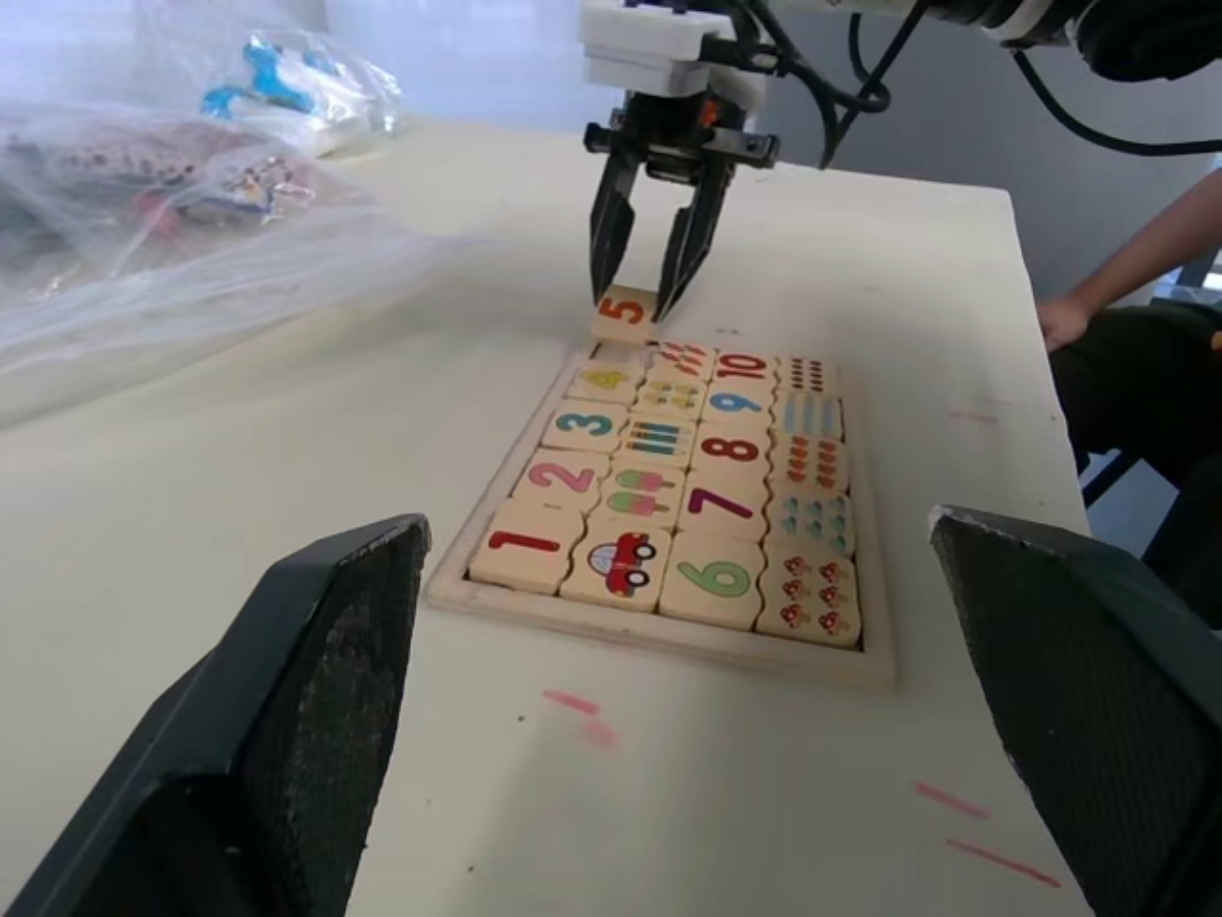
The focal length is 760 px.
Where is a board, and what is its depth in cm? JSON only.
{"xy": [863, 663], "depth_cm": 20.4}
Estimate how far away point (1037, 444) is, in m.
0.312
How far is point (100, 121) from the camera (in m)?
0.477
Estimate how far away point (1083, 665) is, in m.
0.071
